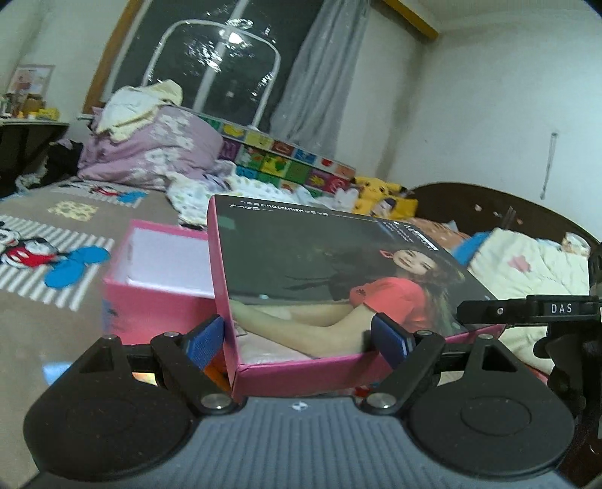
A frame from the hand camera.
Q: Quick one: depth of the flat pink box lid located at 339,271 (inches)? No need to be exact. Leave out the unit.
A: 7
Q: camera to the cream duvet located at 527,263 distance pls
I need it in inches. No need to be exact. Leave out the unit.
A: 29
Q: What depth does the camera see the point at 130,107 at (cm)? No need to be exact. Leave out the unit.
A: 101
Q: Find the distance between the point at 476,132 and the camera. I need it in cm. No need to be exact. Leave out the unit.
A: 146
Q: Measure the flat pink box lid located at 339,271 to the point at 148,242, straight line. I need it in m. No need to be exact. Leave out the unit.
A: 0.35
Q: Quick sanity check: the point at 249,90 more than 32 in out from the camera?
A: Yes
